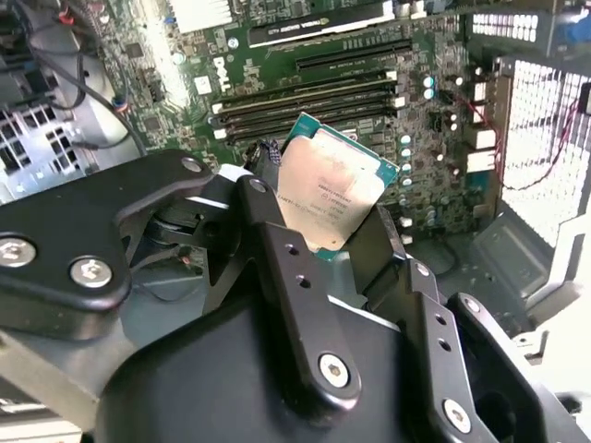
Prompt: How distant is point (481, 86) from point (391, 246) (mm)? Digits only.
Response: 220

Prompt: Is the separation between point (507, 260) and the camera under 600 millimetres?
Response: yep

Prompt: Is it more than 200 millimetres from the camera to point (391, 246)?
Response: nope

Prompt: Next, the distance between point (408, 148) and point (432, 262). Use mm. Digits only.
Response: 110

